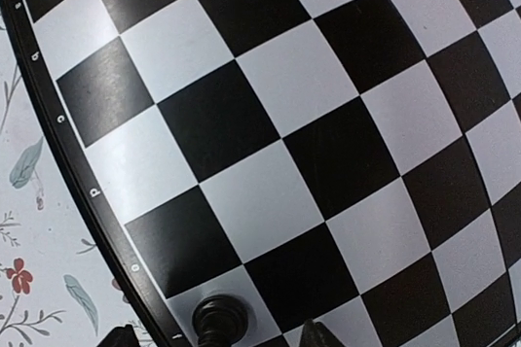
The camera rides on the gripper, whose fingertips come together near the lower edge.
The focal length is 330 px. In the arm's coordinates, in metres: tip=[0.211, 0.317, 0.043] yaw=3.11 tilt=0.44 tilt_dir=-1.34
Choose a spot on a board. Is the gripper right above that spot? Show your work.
Board: at (281, 120)
Spot straight below the gripper: (217, 341)
Gap right in the picture ≈ 0.022 m
Gap up in the picture ≈ 0.069 m
Picture right, in the arm's axes = (cos(yaw), sin(yaw)) = (cos(3.11), sin(3.11)) = (-1.000, 0.032)
Picture up, in the arm's axes = (-sin(yaw), cos(yaw)) = (-0.032, -1.000)
Move = gap right × picture right + gap up × picture up = 0.022 × (-1.000, 0.032) + 0.069 × (-0.032, -1.000) = (-0.024, -0.068) m
Goal = tip + move = (0.211, 0.317) + (-0.024, -0.068) = (0.187, 0.249) m
Length of the move = √((-0.024)² + (-0.068)²) = 0.072 m
Lined up (within 0.02 m)? 0.072 ≥ 0.02, so no
